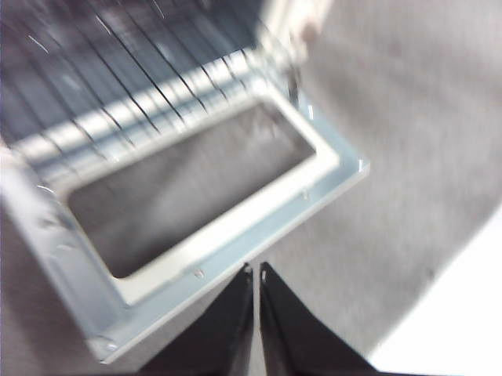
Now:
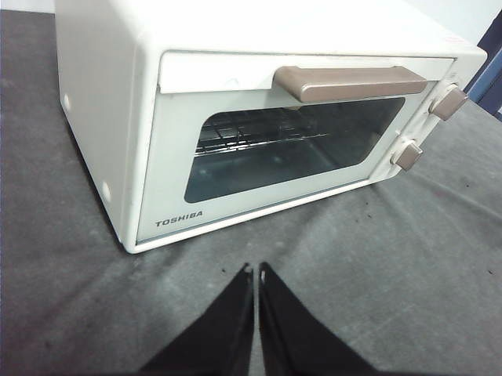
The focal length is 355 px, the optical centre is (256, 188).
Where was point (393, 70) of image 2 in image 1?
out of view
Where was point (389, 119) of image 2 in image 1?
out of view
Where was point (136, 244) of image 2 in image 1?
out of view
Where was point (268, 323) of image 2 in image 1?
on the gripper
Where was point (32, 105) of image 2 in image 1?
out of view
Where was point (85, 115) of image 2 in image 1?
out of view
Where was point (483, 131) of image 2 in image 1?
out of view
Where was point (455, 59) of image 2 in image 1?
out of view
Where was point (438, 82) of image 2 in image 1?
out of view
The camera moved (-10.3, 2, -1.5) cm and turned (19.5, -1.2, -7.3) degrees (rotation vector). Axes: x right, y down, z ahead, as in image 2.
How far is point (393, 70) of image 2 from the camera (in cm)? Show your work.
In image 1: out of view, so can't triangulate
Depth: about 27.9 cm
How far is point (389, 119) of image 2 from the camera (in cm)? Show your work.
In image 1: out of view, so can't triangulate
Depth: about 36.7 cm
